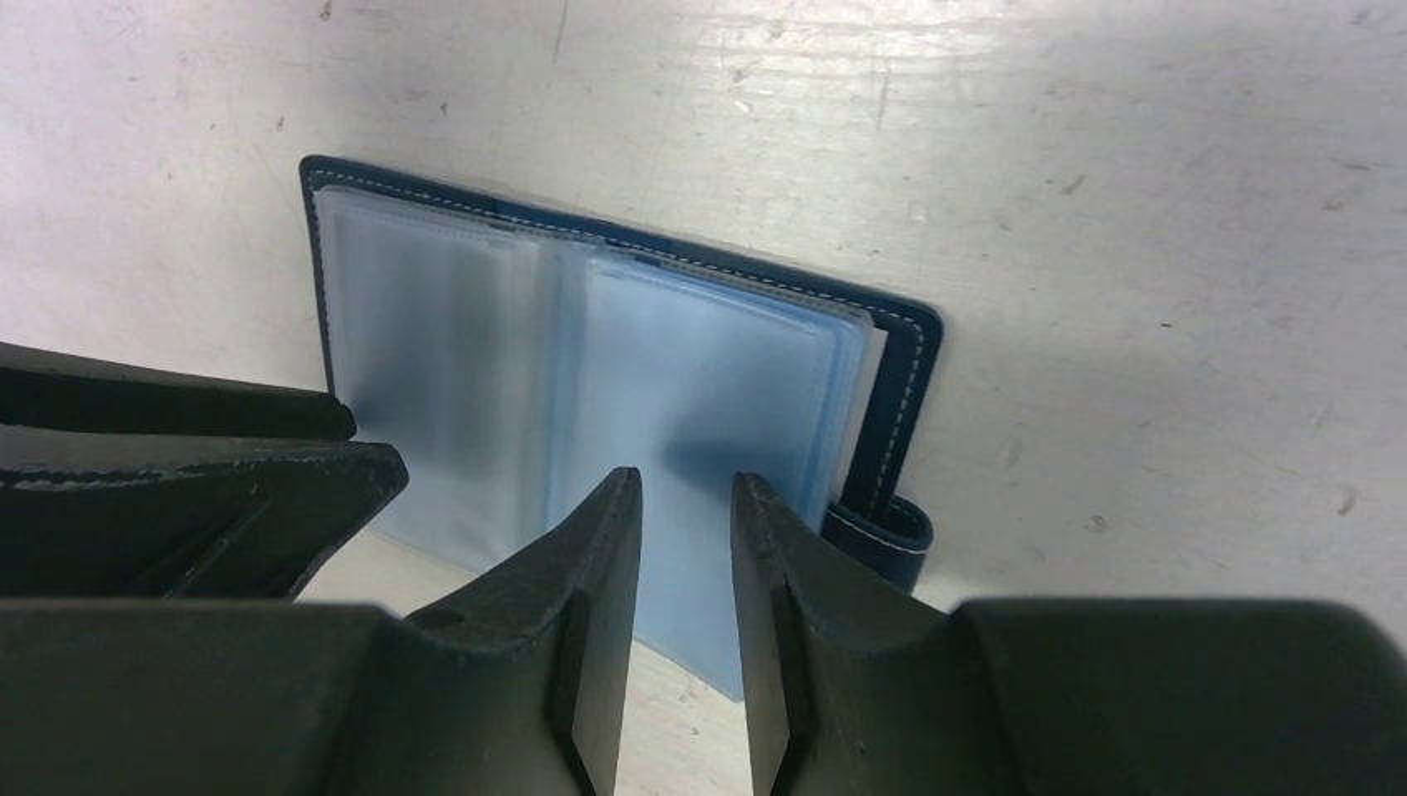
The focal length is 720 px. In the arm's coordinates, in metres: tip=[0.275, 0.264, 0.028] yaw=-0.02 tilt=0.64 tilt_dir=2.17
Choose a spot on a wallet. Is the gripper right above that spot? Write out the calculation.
Wallet: at (559, 347)
Going straight down, the gripper lands at: (708, 458)
Gap right in the picture ~ -0.037 m
Gap up in the picture ~ 0.020 m
Picture right, in the arm's axes = (cos(yaw), sin(yaw)) = (cos(-0.02), sin(-0.02)) = (1.000, -0.020)
Picture up, in the arm's axes = (-sin(yaw), cos(yaw)) = (0.020, 1.000)
Move = gap right * picture right + gap up * picture up = -0.037 * (1.000, -0.020) + 0.020 * (0.020, 1.000) = (-0.037, 0.021) m
Goal = tip + move = (0.275, 0.264) + (-0.037, 0.021) = (0.238, 0.285) m
Length of the move = sqrt((-0.037)**2 + 0.021**2) = 0.043 m
Lined up (within 0.02 m)? 0.043 >= 0.02, so no
